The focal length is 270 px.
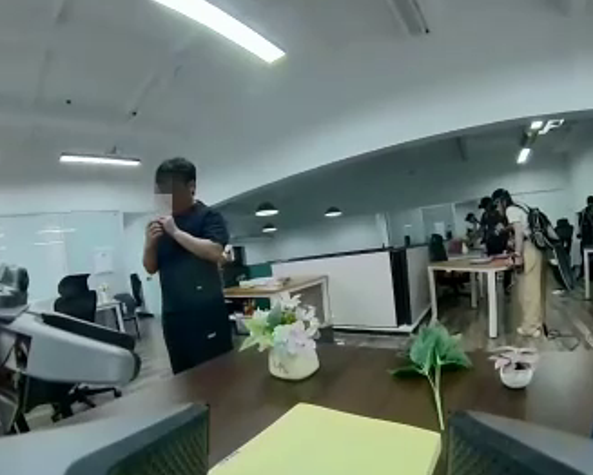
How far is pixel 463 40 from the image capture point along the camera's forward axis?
7.496 feet

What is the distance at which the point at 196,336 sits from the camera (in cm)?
130.3

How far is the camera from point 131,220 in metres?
5.363

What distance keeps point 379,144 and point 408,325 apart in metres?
2.045

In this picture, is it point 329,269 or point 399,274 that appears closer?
point 399,274

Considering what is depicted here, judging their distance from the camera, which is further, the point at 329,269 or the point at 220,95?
the point at 220,95

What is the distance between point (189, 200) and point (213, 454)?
1.319 meters

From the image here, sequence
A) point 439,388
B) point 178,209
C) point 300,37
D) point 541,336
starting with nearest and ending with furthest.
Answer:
point 439,388 < point 178,209 < point 541,336 < point 300,37

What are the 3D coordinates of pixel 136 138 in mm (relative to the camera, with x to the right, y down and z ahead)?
(-2983, -1900, 4769)

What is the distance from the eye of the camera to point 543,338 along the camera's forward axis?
1833 mm

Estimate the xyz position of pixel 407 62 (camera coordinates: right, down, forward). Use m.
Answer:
(1.165, -1.967, 2.674)

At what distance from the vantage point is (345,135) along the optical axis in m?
3.179

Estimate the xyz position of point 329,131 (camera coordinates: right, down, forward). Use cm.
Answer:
(38.6, -131.7, 331.3)

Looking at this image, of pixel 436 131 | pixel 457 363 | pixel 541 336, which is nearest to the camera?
pixel 457 363

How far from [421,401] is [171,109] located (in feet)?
16.417

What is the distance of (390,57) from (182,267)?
308.6cm

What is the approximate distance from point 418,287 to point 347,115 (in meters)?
2.236

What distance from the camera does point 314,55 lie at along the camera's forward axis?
3.200m

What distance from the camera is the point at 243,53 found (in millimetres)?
3135

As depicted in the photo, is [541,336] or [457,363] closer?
[457,363]

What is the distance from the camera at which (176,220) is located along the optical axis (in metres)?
1.433

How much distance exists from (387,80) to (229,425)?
11.155ft

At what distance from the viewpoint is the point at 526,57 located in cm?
191.5
